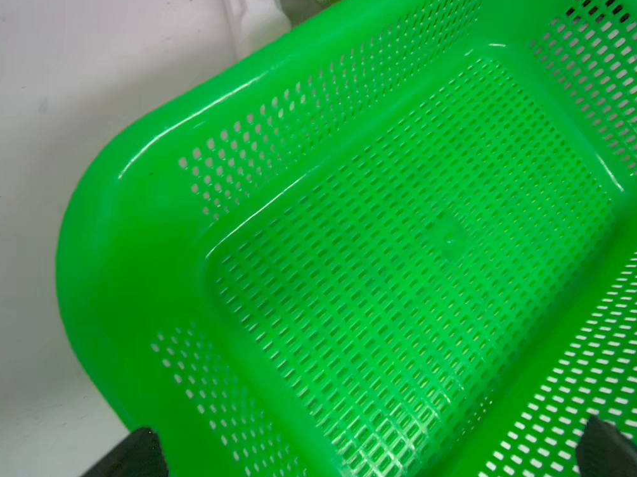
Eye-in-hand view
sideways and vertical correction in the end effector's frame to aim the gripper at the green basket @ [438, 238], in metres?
0.045 to the right, then 0.067 down
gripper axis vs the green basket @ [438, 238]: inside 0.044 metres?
No.
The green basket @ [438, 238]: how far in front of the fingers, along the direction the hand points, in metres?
0.196
